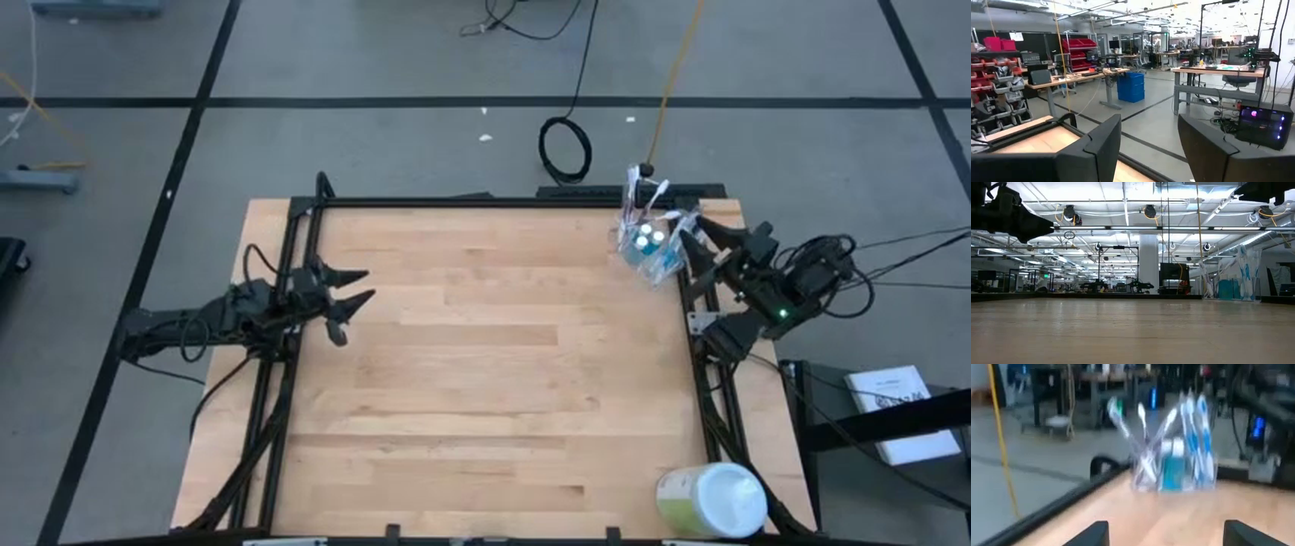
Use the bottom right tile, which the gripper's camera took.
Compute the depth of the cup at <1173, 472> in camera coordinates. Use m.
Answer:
0.68
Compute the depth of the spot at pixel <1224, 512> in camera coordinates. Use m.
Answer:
0.59
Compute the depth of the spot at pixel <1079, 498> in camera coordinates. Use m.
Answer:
0.62
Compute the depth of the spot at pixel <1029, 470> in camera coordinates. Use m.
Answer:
3.26
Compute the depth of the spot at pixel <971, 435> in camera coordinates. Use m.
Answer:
4.49
